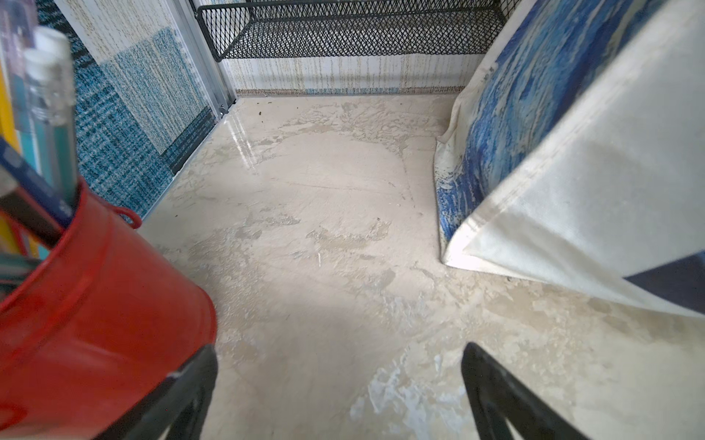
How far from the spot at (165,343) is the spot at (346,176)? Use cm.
19.0 cm

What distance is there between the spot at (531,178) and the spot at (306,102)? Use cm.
31.8 cm

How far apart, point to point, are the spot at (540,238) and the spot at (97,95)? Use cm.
42.4 cm

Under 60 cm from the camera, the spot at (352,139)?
yes

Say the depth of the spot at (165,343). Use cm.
13.0 cm

